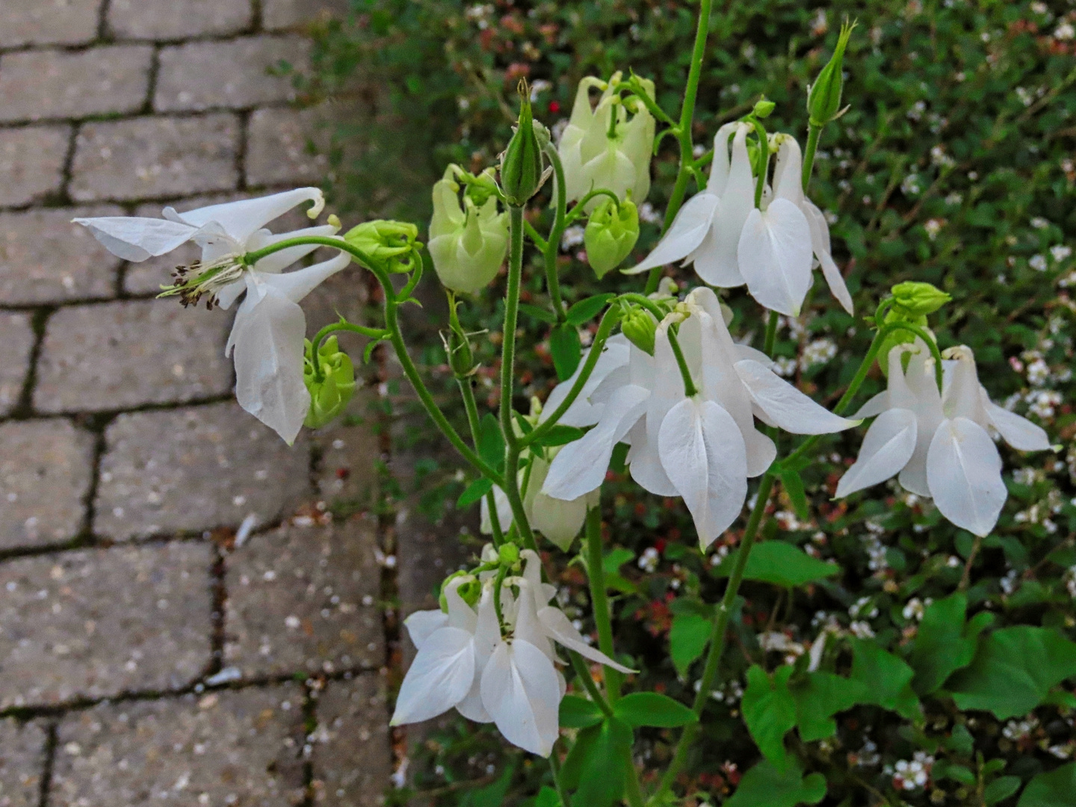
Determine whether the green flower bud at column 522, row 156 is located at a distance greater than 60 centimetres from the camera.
no
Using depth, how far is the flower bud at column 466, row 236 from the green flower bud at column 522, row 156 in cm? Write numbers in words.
four centimetres
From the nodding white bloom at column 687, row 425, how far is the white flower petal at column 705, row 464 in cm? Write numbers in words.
one centimetre
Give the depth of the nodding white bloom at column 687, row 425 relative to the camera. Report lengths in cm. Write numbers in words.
thirty centimetres
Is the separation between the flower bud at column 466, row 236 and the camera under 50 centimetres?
yes
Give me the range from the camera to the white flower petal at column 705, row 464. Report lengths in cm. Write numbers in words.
thirty centimetres
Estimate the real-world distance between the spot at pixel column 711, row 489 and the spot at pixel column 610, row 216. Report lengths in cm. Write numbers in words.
eight centimetres
